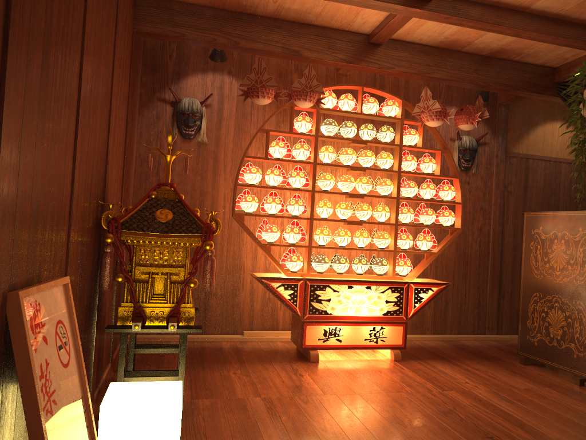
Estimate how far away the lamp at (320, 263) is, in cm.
407.5
